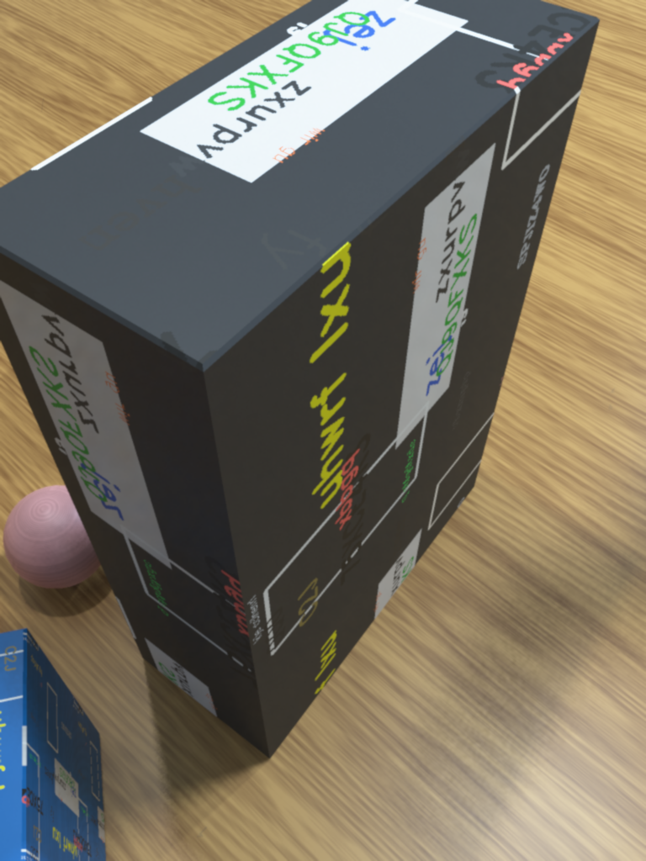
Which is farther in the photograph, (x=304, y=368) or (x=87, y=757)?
(x=87, y=757)

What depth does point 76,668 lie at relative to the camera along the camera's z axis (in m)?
0.320

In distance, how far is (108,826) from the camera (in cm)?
28.4

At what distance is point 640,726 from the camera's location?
307mm

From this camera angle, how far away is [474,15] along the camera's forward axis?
205mm

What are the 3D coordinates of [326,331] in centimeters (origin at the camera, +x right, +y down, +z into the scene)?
(0.1, -2.0, 16.0)

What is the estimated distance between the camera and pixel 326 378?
0.172m

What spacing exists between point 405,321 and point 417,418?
5.4 cm

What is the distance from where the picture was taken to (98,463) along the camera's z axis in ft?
0.634

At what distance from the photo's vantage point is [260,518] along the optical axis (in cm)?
17.8

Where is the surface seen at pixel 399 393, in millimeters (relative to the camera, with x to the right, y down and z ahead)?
(21, -10, 217)

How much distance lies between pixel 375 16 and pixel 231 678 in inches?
7.71

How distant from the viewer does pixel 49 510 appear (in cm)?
31.6

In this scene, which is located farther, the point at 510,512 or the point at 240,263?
the point at 510,512

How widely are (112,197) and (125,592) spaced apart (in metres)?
0.149

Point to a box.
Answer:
(288,323)

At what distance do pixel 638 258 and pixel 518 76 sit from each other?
0.326 metres

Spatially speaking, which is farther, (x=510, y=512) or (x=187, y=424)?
(x=510, y=512)
